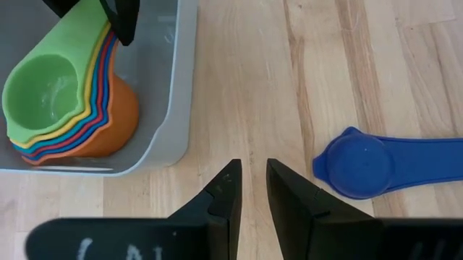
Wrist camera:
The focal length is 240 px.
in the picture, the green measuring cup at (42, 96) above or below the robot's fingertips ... above
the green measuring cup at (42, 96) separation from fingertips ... 168 millimeters
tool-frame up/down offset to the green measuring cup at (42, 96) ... up by 22 millimeters
